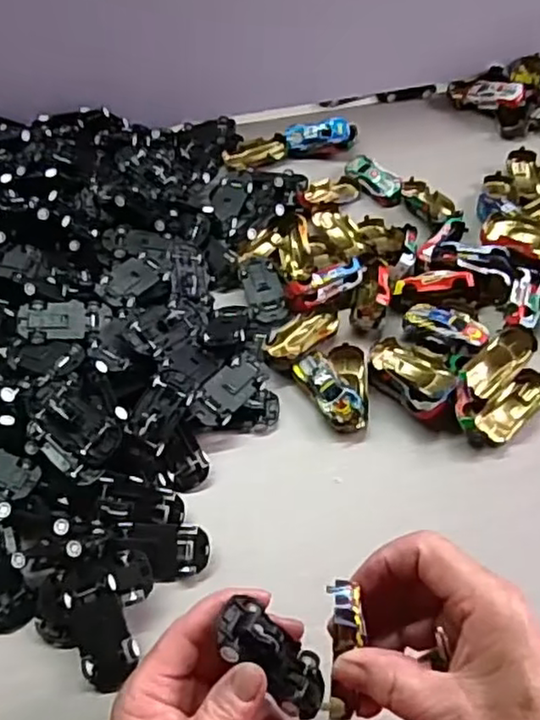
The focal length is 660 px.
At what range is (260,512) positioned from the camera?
0.44 m

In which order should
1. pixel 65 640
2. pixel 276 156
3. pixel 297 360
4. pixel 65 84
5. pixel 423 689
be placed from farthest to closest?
pixel 65 84, pixel 276 156, pixel 297 360, pixel 65 640, pixel 423 689

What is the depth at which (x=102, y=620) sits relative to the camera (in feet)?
1.25

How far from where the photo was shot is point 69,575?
0.39 metres

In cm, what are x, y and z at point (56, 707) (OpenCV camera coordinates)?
(-11.9, 19.5, 37.4)

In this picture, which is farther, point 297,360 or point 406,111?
point 406,111

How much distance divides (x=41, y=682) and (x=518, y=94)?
24.98 inches

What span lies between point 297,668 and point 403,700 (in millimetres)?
66

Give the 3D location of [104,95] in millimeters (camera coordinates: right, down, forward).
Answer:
(-277, -445, 1114)

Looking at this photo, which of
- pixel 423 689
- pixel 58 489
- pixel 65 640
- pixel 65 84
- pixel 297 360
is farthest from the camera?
pixel 65 84

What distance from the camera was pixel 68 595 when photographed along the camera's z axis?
0.38 meters

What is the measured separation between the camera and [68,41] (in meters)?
1.09

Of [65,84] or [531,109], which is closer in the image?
[531,109]

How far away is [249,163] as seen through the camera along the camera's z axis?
63.9cm

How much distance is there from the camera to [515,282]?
50.3cm

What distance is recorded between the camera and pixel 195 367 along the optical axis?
47.1 cm

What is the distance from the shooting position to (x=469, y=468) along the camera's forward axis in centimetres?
44.6

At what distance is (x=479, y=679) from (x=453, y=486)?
187 mm

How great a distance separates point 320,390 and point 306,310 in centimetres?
7.7

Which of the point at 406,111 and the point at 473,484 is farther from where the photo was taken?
the point at 406,111

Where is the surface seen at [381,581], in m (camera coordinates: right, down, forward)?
(0.051, 0.101, 0.302)

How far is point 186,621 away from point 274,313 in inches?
10.35

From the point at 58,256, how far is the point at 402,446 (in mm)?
327
